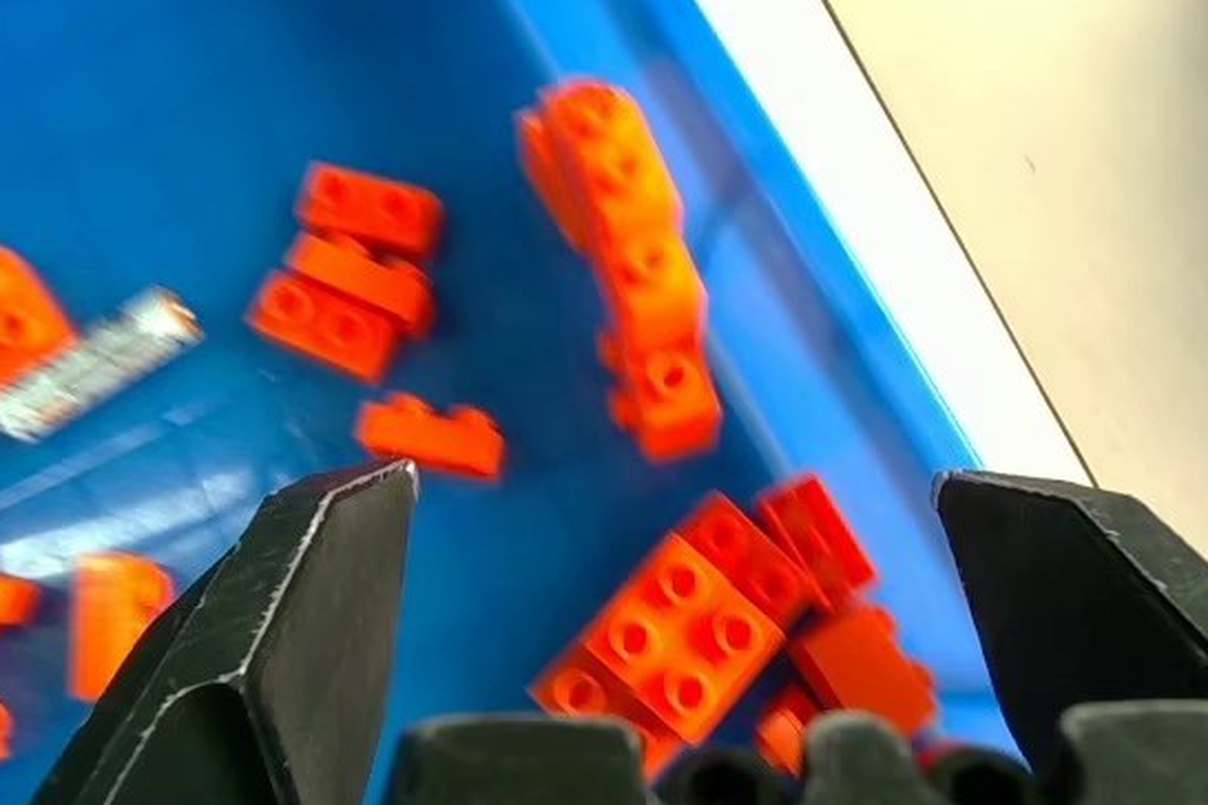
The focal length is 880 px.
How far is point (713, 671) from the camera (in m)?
0.174
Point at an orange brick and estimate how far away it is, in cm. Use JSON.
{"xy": [297, 312], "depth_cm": 20.1}
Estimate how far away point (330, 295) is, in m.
0.202
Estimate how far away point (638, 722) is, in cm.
17.7
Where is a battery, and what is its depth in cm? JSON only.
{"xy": [153, 328], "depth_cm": 19.7}
